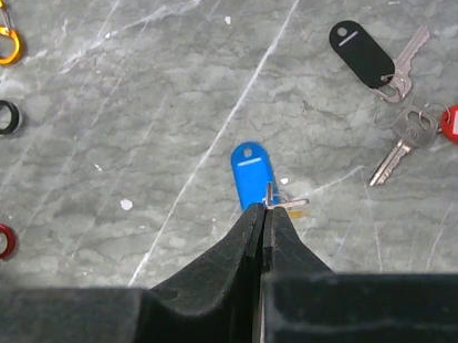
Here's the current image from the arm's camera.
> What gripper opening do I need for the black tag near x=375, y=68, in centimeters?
2.1 centimeters.
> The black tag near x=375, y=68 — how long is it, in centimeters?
4.8 centimeters.
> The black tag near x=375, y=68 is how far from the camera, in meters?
0.260 meters.
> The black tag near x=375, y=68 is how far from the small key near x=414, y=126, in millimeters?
42 millimeters.
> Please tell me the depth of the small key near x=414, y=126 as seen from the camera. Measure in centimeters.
25.6 centimeters.
